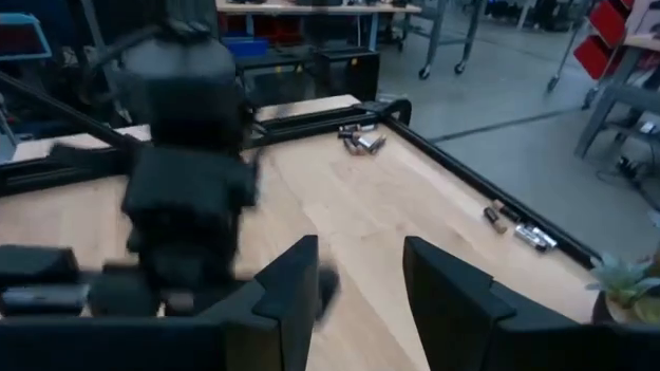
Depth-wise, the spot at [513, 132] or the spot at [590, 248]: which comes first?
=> spot at [590, 248]
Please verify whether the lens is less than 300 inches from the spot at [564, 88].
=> Yep.
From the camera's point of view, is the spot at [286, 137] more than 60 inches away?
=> Nope.
